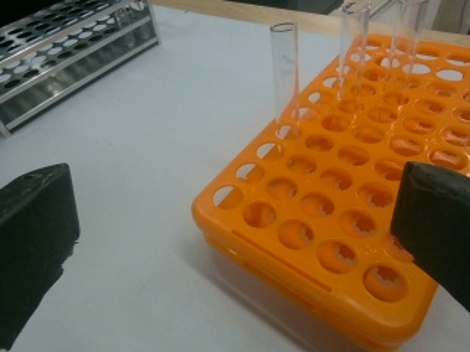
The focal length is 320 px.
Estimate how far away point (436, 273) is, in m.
0.07
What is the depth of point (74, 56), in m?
0.38
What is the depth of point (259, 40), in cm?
42.0
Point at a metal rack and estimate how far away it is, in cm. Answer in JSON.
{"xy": [15, 69], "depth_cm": 35.1}
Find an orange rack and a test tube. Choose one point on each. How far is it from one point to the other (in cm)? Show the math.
Orange rack: at (293, 210), depth ≈ 17.3 cm
Test tube: at (353, 41), depth ≈ 19.0 cm
Difference in the image plane ≈ 10.7 cm
Depth difference = 19.0 - 17.3 = 1.7 cm
Total distance = √(difference in the image plane² + depth difference²) = √(10.7² + 1.7²) = 10.8 cm
